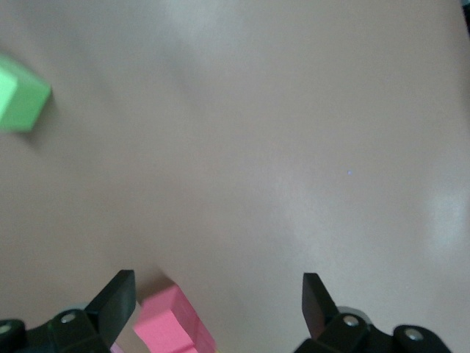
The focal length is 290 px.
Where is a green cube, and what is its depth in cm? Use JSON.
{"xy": [18, 95], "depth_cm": 30.9}
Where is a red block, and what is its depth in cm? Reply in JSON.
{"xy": [172, 324], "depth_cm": 37.3}
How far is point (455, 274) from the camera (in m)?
0.452
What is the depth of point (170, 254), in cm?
41.8
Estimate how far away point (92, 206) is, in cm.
39.5
